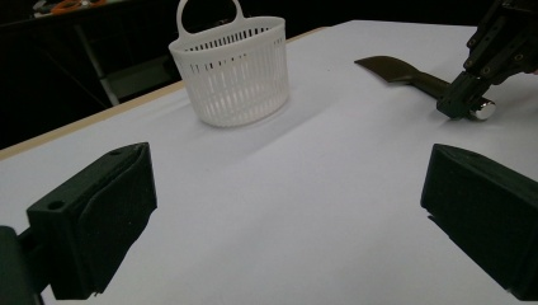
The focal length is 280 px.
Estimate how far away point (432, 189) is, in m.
0.09
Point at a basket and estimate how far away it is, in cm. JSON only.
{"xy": [230, 56], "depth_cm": 27.9}
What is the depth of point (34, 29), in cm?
85.0
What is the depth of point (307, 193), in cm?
22.5
